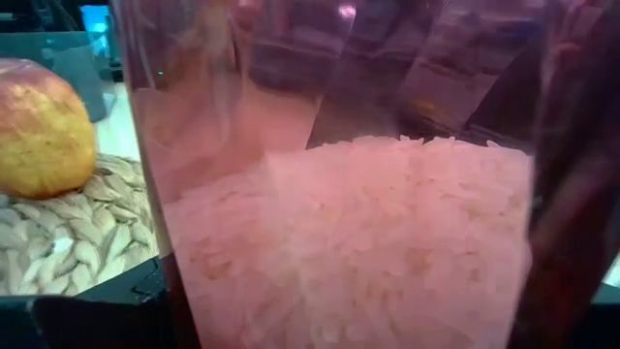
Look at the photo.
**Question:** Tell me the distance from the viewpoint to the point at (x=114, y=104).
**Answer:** 46.1 cm

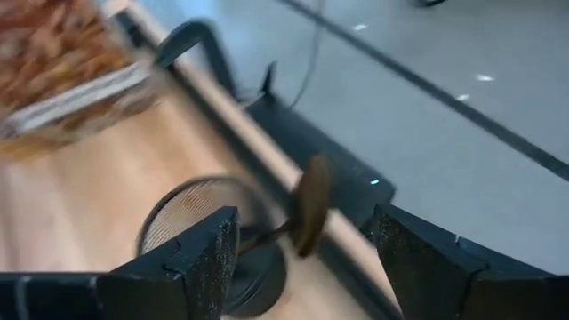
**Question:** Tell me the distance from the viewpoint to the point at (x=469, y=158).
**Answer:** 116.3 cm

